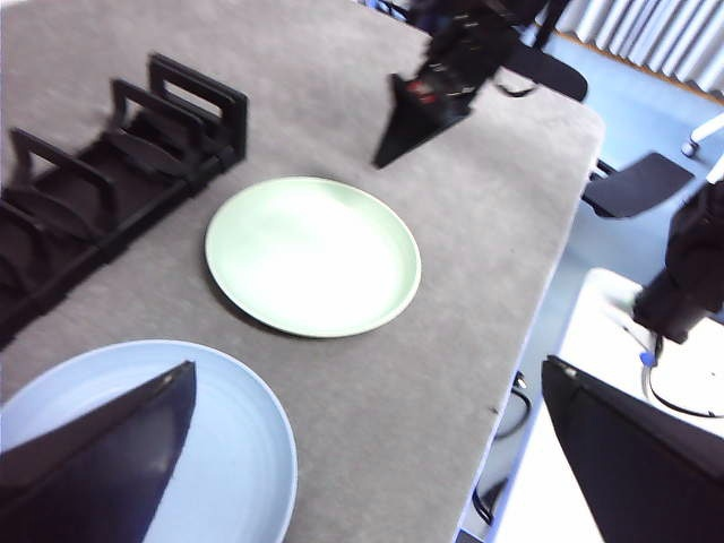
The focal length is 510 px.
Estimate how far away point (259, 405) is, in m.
0.379
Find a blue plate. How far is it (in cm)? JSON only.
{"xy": [243, 454], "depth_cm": 36.8}
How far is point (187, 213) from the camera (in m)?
0.509
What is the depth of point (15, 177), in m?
0.450
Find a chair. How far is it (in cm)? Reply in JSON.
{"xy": [639, 182], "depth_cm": 130.9}
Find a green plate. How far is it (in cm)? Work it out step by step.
Location: (311, 255)
Endpoints: (205, 257), (420, 257)
Size in pixels = 420 - 205 = 215 px
True size ~ 20.9 cm
Depth = focal length * true size / size in pixels = 510 * 20.9 / 215 = 49.6 cm
